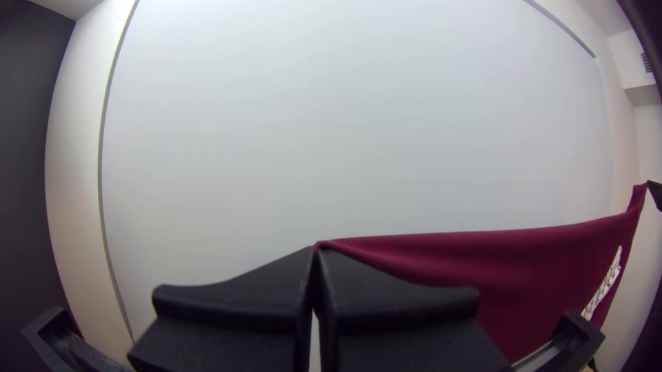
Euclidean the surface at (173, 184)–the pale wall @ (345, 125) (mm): 374
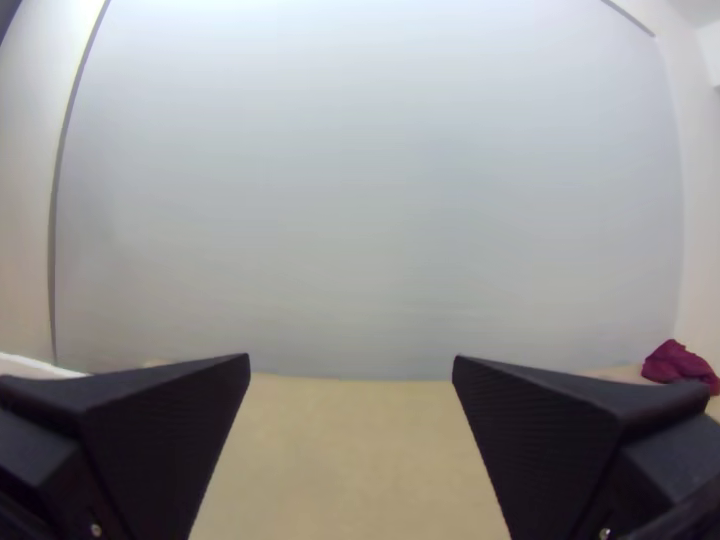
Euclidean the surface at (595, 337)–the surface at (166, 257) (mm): 1058
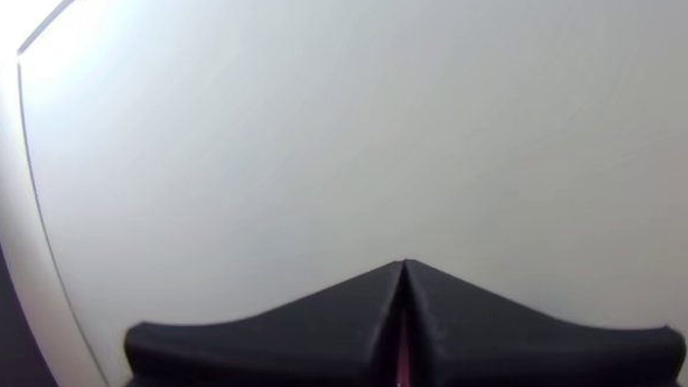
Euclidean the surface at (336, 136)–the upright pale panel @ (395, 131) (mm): 105
